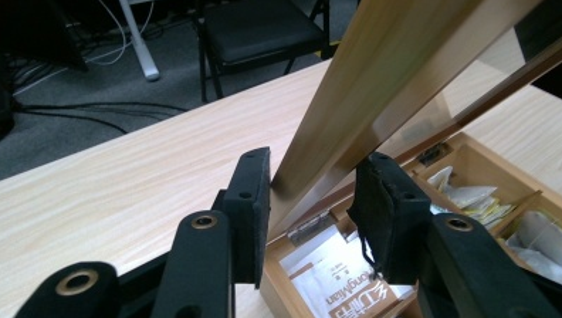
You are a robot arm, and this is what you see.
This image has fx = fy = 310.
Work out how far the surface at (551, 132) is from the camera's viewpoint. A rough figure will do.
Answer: around 15 in
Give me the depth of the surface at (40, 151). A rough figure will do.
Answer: around 50 in
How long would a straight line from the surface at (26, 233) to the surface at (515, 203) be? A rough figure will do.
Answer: around 18 in
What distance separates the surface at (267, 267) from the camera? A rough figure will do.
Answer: around 8 in
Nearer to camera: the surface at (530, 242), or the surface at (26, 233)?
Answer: the surface at (530, 242)
